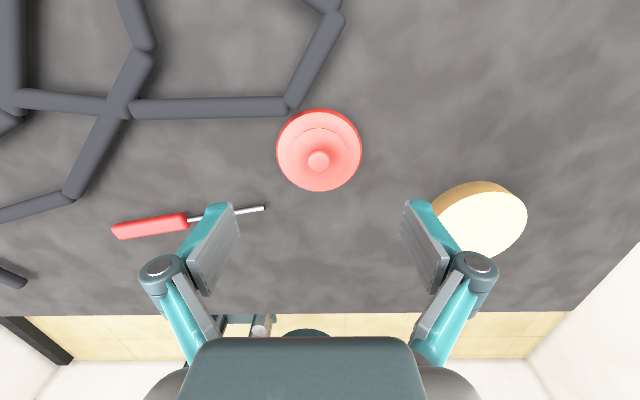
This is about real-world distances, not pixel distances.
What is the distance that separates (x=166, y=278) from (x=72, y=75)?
223 millimetres

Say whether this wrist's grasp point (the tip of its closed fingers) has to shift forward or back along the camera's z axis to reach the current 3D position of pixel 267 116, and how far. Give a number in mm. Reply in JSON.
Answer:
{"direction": "forward", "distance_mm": 52}

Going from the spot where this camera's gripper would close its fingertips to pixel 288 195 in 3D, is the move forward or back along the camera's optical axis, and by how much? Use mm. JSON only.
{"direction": "forward", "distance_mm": 114}

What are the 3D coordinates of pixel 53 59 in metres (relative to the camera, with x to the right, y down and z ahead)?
(-0.213, -0.112, 0.183)

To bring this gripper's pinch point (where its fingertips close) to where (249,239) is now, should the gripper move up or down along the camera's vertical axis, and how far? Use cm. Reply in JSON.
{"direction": "down", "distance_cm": 3.9}

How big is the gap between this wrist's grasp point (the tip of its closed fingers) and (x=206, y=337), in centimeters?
8.0

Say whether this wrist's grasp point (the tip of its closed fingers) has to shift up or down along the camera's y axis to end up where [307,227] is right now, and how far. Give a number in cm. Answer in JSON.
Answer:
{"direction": "down", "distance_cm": 2.2}

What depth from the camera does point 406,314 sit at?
163.8 cm

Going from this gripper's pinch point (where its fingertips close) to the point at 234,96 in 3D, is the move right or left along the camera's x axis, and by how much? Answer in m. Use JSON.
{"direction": "left", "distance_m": 0.072}

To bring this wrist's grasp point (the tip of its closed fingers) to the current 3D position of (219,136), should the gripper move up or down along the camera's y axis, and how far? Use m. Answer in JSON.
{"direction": "up", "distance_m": 0.070}

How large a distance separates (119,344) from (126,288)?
2314 mm

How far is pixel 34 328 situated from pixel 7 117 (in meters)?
2.662

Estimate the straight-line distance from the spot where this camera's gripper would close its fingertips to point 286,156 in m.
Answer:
0.101

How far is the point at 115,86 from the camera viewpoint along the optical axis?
17.6 cm

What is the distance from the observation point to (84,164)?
0.689 ft

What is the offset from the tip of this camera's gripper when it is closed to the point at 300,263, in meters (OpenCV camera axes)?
(-0.025, 0.074, 0.170)

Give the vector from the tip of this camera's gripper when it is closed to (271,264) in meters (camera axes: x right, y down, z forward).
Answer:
(-0.064, 0.076, 0.172)

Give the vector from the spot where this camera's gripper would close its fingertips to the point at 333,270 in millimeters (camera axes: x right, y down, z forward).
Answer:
(19, 86, 177)

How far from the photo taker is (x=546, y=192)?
0.246m

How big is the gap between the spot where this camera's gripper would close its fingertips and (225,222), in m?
0.051
